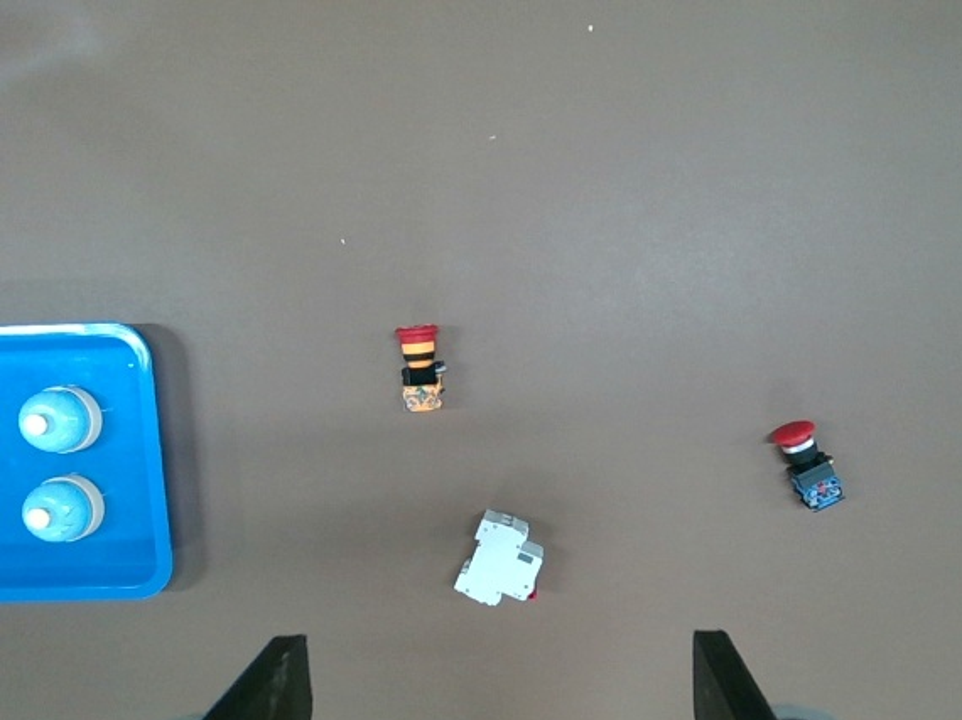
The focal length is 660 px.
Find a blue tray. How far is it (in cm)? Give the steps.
Position in the image: (103, 358)
Edges: (86, 324), (86, 599)
Size in the image = 599 - 324 = 275 px
Actual size ≈ 26.4 cm
Distance from the camera = focal length × actual size / size in the image = 660 × 26.4 / 275 = 63.4 cm
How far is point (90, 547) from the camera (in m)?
0.646
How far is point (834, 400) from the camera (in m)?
0.608
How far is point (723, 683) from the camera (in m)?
0.124
